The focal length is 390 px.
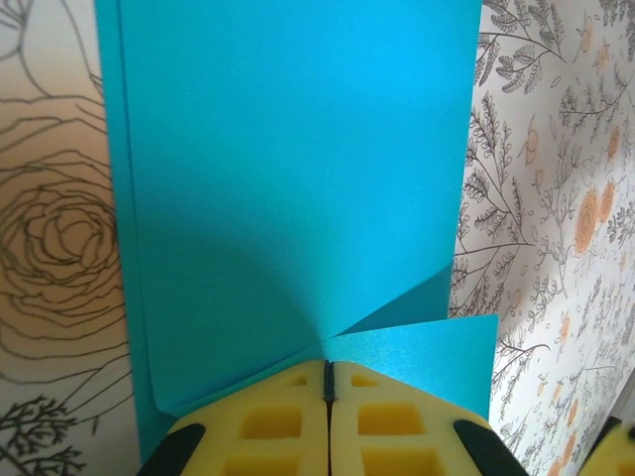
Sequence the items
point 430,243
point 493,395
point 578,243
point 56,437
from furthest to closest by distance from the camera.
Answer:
point 578,243 > point 493,395 > point 430,243 > point 56,437

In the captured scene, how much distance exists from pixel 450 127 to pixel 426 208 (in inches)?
1.00

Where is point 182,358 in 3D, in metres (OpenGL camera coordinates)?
(-0.025, -0.022, -0.070)

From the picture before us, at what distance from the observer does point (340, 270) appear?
3.68 inches

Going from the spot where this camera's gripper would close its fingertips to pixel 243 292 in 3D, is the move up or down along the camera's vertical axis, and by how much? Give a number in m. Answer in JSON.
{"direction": "up", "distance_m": 0.024}

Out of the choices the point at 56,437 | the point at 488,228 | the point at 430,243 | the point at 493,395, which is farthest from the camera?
the point at 493,395

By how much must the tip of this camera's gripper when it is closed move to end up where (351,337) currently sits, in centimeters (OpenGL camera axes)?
(0.6, 0.9, -0.6)

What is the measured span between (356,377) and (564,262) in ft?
0.603

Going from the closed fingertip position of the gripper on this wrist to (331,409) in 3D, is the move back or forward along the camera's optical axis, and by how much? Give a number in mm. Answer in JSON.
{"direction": "back", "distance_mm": 25}

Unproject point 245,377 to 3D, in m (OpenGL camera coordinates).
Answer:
(-0.016, -0.029, -0.081)

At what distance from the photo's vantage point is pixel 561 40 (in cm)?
15.8

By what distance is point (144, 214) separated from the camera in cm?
6.1

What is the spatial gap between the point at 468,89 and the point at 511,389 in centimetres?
15.1

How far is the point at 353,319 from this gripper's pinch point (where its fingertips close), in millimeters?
16

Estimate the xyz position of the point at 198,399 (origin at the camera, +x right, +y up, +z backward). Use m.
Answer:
(-0.024, -0.031, -0.074)

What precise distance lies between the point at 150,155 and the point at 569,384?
1.033ft

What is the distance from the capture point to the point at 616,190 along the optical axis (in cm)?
26.7

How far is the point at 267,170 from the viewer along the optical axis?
0.246 feet

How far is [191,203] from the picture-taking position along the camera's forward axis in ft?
0.218

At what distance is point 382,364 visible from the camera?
0.357 ft

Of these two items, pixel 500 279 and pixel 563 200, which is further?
pixel 563 200

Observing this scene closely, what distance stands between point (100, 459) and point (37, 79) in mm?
59

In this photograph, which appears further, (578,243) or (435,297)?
(578,243)

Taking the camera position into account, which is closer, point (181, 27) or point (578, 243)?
point (181, 27)

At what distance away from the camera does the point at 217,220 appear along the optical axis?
7.0 cm

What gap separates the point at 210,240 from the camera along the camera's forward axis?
0.070 m

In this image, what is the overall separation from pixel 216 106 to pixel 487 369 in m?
0.136
